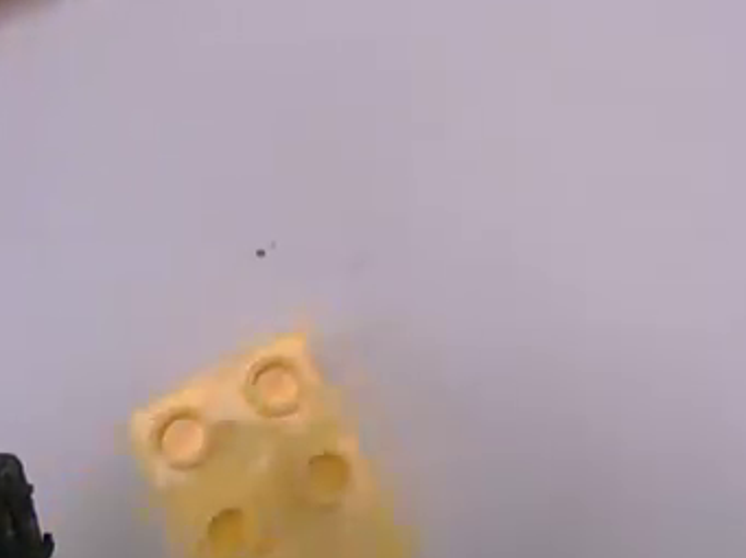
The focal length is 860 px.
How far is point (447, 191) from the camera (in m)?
0.178
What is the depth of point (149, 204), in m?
0.163
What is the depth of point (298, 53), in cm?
18.0
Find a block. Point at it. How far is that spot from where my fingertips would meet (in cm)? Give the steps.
Where the fingertips would meet: at (455, 500), depth ~ 9.5 cm
Block: at (294, 545), depth ~ 13.1 cm
Forward = object depth - fingertip depth = 13.1 - 9.5 = 3.6 cm
Right of the fingertips ~ -2.4 cm
Down from the fingertips ~ 2.0 cm
Total distance = sqrt(forward**2 + right**2 + down**2) = sqrt(3.6**2 + (-2.4)**2 + 2.0**2) = 4.8 cm
